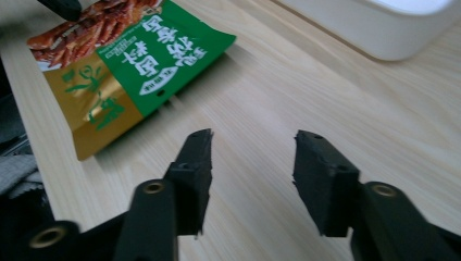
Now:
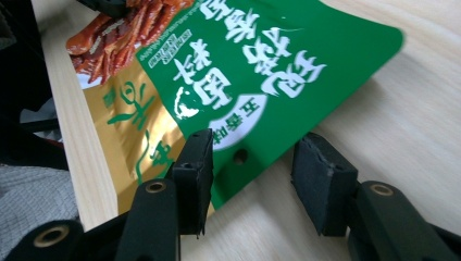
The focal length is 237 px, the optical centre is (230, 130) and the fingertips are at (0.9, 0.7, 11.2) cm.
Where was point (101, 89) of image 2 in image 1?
[61, 71]
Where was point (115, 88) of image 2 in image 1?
[75, 70]
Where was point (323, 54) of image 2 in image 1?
[207, 48]
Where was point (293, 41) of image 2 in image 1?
[194, 43]
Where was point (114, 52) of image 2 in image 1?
[76, 48]
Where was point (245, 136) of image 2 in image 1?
[164, 85]
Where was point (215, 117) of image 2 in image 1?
[147, 80]
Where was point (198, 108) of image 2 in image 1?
[137, 76]
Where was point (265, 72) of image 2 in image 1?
[179, 57]
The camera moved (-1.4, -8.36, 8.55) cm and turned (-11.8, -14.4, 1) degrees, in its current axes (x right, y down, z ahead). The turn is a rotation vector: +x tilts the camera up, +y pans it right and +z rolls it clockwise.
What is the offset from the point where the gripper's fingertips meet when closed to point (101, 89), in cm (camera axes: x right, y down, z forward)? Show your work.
Same point in image 1: (61, 71)
Lens distortion: small
Without the rotation = (61, 71) rotated by (11.8, 14.4, -1) degrees = (129, 30)
Parallax in y = 30 - 89 = -59 px
Pixels from centre = 30 - 130 = -100 px
Depth = (focal length · move down - pixels from centre · move ahead) / parallax = (237 · (-8.36) - (-100) · 8.55) / (-59) = (-1981.32 - (-855)) / (-59) = -1126.32 / (-59) = 19.1 cm
Right of the camera = (x - centre x) · depth / focal length = (101 - 230) · 19.1 / 237 = -10.4 cm
Down from the camera = (y - centre y) · depth / focal length = (89 - 130) · 19.1 / 237 = -3.3 cm
From the fingertips = (right, down, depth) - fingertips = (-10.4, -3.3, 19.1) - (0.9, 0.7, 11.2) = (-11.3, -4.0, 7.9) cm
Would closing now pinch that exact spot? no
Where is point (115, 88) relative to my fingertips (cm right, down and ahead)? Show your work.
Same point in image 1: (75, 70)
Lens distortion: small
Without the rotation = (75, 70) rotated by (11.8, 14.4, -1) degrees = (141, 28)
Parallax in y = 28 - 88 = -60 px
Pixels from centre = 28 - 130 = -102 px
Depth = (focal length · move down - pixels from centre · move ahead) / parallax = (237 · (-8.36) - (-102) · 8.55) / (-60) = (-1981.32 - (-872.1)) / (-60) = -1109.22 / (-60) = 18.5 cm
Right of the camera = (x - centre x) · depth / focal length = (115 - 230) · 18.5 / 237 = -9.0 cm
Down from the camera = (y - centre y) · depth / focal length = (88 - 130) · 18.5 / 237 = -3.3 cm
From the fingertips = (right, down, depth) - fingertips = (-9.0, -3.3, 18.5) - (0.9, 0.7, 11.2) = (-9.9, -4.0, 7.3) cm
Would closing now pinch that exact spot? no
